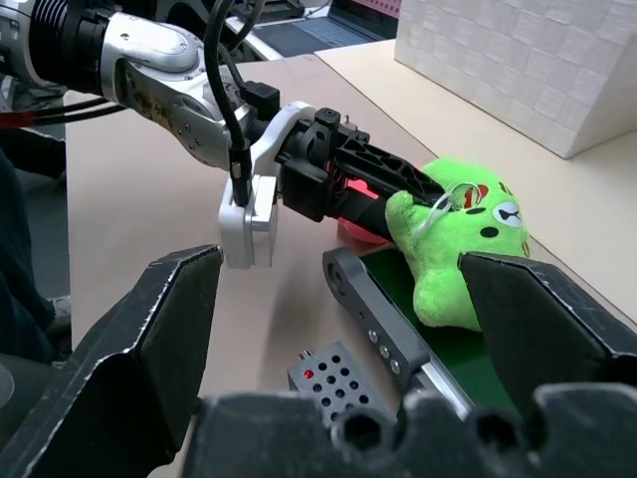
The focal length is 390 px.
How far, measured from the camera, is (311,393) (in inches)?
8.89

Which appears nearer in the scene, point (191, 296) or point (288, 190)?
point (191, 296)

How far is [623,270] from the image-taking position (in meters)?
0.336

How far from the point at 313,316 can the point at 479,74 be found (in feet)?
1.339

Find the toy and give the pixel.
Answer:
(452, 249)

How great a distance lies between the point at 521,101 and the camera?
0.472m

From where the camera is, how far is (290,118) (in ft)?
0.812

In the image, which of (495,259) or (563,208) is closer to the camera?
(495,259)

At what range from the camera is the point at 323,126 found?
0.247 meters

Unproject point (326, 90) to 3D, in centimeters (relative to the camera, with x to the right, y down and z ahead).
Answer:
(2.2, -22.9, 60.4)

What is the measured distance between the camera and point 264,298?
301mm

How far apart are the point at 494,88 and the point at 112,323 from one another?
545mm

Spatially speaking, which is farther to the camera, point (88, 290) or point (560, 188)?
point (560, 188)

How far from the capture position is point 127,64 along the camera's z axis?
0.242 meters

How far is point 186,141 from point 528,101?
0.408 meters

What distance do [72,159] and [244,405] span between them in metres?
0.473

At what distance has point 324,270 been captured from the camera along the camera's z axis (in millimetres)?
265

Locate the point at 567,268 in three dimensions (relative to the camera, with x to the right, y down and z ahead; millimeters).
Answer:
(221, 26, 336)
